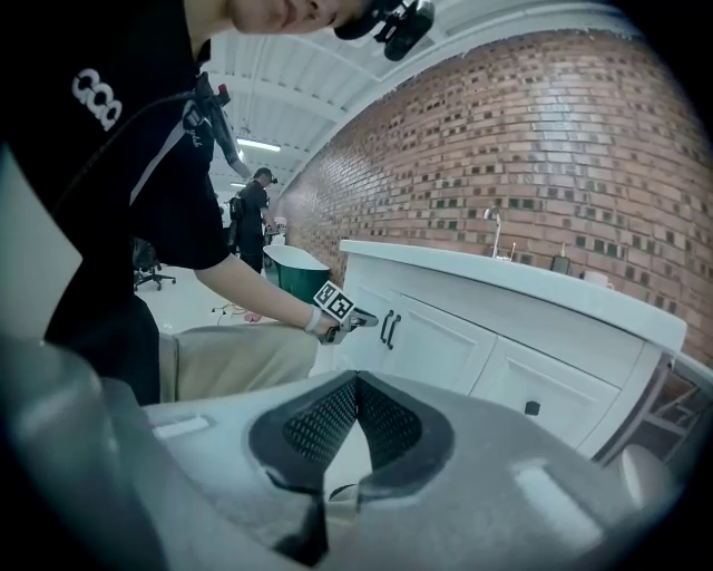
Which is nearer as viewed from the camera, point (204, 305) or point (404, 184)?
point (404, 184)

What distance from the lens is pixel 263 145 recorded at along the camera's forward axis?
95.64 inches

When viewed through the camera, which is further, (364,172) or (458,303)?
(364,172)

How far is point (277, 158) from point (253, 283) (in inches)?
202.81

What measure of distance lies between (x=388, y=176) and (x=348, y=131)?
52.55 inches

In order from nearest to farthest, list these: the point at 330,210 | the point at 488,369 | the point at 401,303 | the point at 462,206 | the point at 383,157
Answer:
the point at 488,369
the point at 401,303
the point at 462,206
the point at 383,157
the point at 330,210

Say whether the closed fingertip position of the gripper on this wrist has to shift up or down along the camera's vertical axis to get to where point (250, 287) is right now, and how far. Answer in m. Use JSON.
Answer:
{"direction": "up", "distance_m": 0.048}

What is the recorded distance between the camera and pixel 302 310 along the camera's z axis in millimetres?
400

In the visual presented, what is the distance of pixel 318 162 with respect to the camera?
2563 millimetres

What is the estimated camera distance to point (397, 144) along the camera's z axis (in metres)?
1.108

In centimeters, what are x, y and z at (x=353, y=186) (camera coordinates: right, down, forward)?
(-3.8, -102.5, 160.8)

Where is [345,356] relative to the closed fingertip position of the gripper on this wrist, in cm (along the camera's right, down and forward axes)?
(-4.9, 29.4, 67.4)

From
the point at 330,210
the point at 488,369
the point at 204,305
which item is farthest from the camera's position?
the point at 330,210

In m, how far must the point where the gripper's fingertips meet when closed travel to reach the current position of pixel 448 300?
0.374

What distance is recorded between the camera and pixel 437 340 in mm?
416

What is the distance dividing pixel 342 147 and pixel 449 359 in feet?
8.241

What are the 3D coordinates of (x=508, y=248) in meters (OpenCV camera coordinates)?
(0.674, -0.165, 0.592)

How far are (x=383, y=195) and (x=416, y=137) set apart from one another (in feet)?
1.674

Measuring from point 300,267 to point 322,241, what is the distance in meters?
0.601

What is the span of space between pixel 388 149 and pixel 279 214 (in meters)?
5.068

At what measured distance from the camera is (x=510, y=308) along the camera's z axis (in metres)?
0.274

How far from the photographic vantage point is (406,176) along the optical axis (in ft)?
3.477

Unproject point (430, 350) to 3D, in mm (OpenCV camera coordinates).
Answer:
(204, 184, 430)

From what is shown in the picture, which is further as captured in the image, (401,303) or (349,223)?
(349,223)

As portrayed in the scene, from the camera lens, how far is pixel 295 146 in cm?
310.2

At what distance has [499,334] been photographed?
290 mm

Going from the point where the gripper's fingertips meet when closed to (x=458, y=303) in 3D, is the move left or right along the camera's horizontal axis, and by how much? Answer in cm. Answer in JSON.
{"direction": "right", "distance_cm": 25.3}
